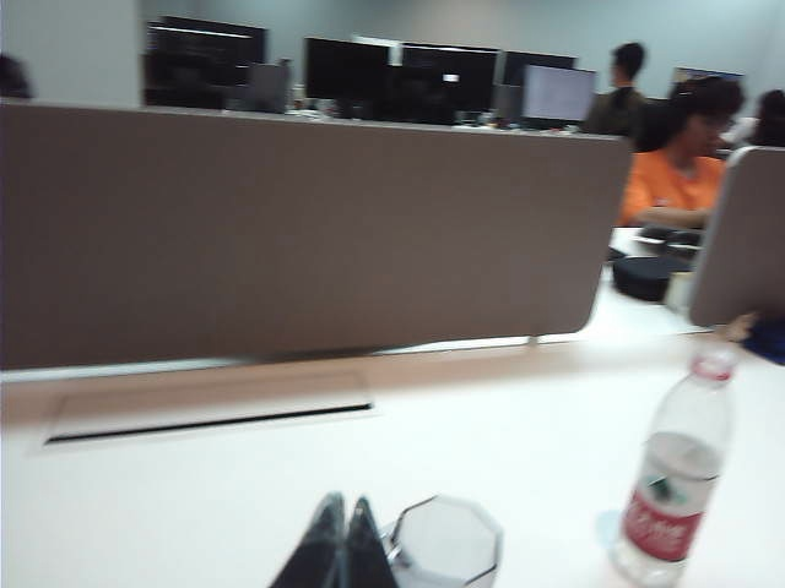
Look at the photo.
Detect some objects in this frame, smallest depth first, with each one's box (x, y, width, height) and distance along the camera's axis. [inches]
clear glass cup: [384, 495, 119, 93], 17.6 in
clear plastic water bottle: [612, 345, 123, 242], 17.8 in
computer monitor: [144, 51, 82, 58], 105.7 in
computer monitor: [378, 66, 77, 59], 114.8 in
computer monitor: [304, 38, 85, 62], 149.2 in
computer monitor: [148, 23, 105, 63], 152.3 in
computer monitor: [247, 64, 42, 50], 158.7 in
computer monitor: [402, 43, 97, 68], 161.3 in
computer monitor: [162, 16, 105, 46], 166.0 in
computer monitor: [523, 65, 73, 60], 177.3 in
computer monitor: [502, 51, 73, 35], 185.3 in

